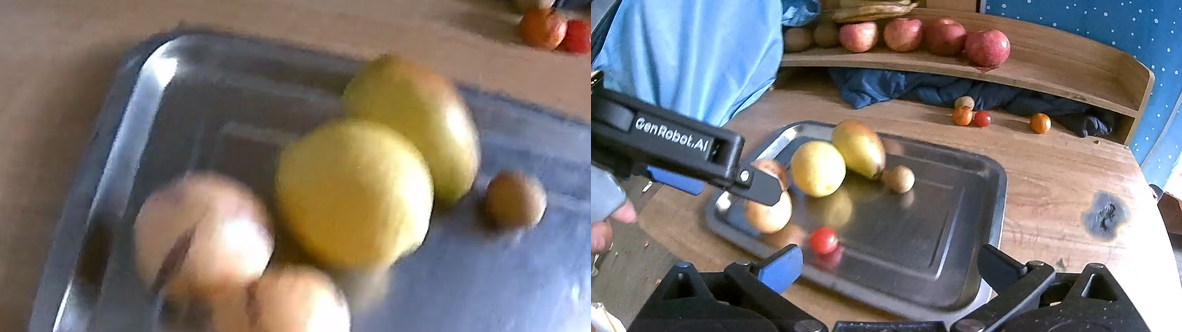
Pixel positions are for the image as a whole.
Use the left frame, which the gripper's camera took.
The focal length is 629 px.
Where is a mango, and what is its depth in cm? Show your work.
Pixel: (419, 119)
Opposite edges: (364, 66), (476, 175)
Size in the image = √((476 − 364)² + (175 − 66)²) = 156 px
Real size ≈ 7.0 cm
Distance from the camera = focal length × real size ÷ size in the image = 629 × 7.0 ÷ 156 = 28.2 cm
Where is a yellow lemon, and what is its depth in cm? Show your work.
Pixel: (354, 192)
Opposite edges: (291, 240), (418, 150)
Size in the image = √((418 − 291)² + (240 − 150)²) = 156 px
Real size ≈ 6.2 cm
Distance from the camera = focal length × real size ÷ size in the image = 629 × 6.2 ÷ 156 = 25.0 cm
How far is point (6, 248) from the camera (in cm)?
23.5
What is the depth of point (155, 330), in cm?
23.5
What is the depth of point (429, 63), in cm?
34.8
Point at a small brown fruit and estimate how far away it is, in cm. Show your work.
Pixel: (512, 200)
Opposite edges: (512, 170), (512, 232)
Size in the image = 232 − 170 = 62 px
Real size ≈ 3.0 cm
Distance from the camera = focal length × real size ÷ size in the image = 629 × 3.0 ÷ 62 = 30.4 cm
